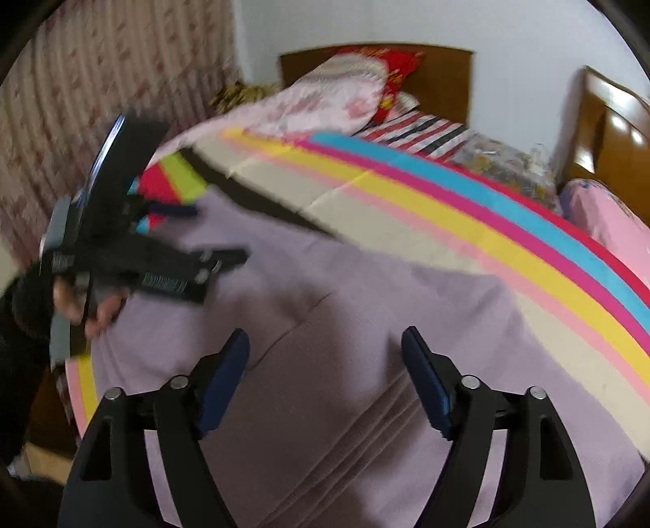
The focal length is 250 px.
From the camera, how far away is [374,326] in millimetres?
132

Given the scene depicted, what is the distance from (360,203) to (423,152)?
2.457 feet

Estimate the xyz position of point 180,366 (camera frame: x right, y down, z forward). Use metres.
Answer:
(-0.100, 0.066, 0.141)

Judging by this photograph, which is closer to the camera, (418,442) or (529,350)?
(418,442)

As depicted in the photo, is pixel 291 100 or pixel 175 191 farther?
pixel 291 100

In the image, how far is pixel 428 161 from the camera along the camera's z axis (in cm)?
34.5

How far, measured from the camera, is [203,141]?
481 mm

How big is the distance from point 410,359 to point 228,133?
612 mm

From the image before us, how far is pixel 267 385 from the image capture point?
121mm

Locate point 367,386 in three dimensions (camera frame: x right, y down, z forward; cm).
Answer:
(2.0, 5.8, 11.4)

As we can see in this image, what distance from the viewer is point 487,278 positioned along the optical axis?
0.16m

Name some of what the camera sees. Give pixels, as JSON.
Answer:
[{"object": "pink floral striped curtain", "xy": [101, 94]}]

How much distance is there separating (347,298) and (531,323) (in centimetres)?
15.2

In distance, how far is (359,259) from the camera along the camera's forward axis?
0.603 ft

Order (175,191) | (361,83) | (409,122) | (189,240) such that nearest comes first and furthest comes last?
(189,240) < (175,191) < (361,83) < (409,122)

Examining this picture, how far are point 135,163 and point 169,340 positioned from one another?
125 millimetres

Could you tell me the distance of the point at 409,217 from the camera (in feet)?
0.81

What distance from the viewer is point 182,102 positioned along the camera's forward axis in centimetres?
144.4
